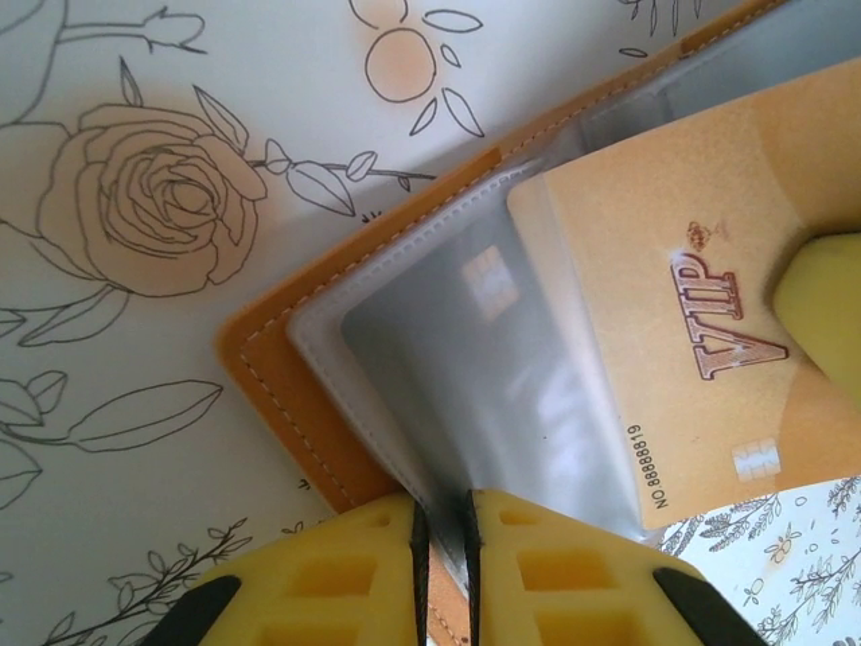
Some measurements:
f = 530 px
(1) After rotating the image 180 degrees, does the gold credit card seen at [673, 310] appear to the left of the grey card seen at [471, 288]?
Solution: yes
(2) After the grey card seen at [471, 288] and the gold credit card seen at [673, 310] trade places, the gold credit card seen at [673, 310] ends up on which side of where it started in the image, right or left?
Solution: left
